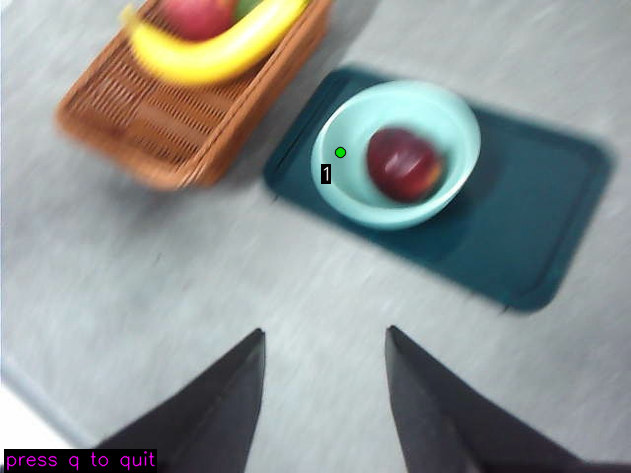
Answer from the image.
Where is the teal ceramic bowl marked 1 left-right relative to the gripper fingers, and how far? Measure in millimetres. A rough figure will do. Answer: My estimate is 14 millimetres right.
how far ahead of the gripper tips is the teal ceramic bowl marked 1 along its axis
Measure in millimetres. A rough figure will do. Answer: Something like 268 millimetres.
